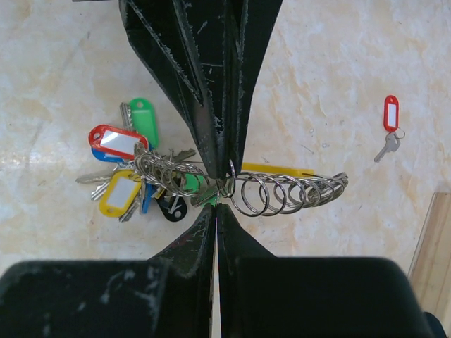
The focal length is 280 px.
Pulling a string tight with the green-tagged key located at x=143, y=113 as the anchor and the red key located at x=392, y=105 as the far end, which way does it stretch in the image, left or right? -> right
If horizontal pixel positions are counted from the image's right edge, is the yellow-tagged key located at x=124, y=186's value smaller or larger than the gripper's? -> larger
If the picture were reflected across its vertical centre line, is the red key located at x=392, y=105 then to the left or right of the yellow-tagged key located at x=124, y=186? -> left
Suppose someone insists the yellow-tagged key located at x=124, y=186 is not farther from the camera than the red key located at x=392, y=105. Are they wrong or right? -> right
